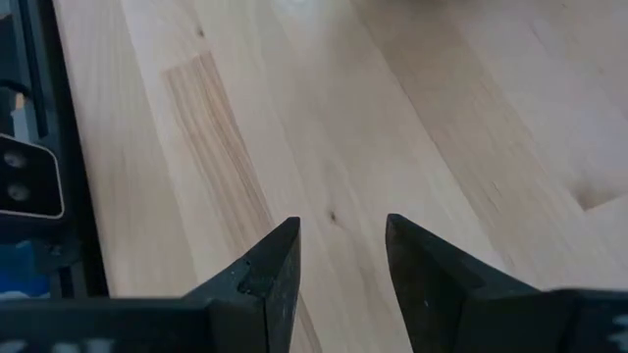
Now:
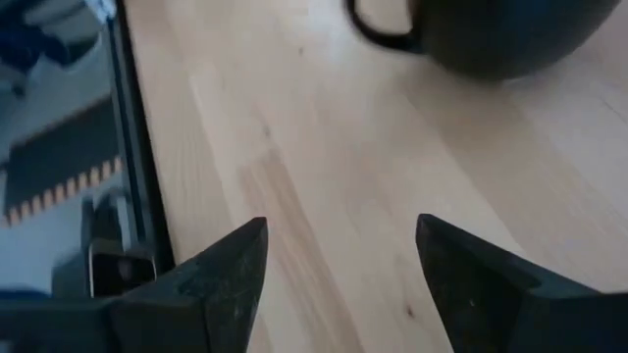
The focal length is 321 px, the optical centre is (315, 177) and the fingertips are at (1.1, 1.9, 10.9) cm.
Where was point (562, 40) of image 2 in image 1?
out of view
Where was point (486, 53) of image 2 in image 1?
out of view
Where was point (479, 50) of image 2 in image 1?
out of view
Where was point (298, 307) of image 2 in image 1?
[221, 214]
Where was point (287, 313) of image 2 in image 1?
[208, 219]
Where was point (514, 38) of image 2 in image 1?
out of view
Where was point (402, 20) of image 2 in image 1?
out of view
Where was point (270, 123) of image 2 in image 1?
[203, 21]
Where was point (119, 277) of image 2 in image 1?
[6, 167]
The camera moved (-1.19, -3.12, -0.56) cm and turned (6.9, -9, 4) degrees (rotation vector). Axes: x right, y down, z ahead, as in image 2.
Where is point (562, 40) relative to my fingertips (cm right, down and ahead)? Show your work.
Same point in image 1: out of view, so can't triangulate
Estimated depth ≈ 14.9 cm
Right of the camera ≈ 11.7 cm
Down from the camera ≈ -6.4 cm
Offset = (right, down, depth) - fingertips = (11.7, -6.4, 14.9) - (1.1, 1.9, 10.9) = (10.6, -8.3, 4.0) cm
Between the fingers? no
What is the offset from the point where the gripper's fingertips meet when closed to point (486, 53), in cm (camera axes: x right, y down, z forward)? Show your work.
Same point in image 1: out of view, so can't triangulate
Estimated depth ≈ 15.8 cm
Right of the camera = (x - centre x) * depth / focal length = (486 - 315) * 15.8 / 321 = 8.4 cm
Down from the camera = (y - centre y) * depth / focal length = (53 - 177) * 15.8 / 321 = -6.1 cm
Offset = (right, down, depth) - fingertips = (8.4, -6.1, 15.8) - (1.1, 1.9, 10.9) = (7.3, -8.0, 4.9) cm
Between the fingers? no
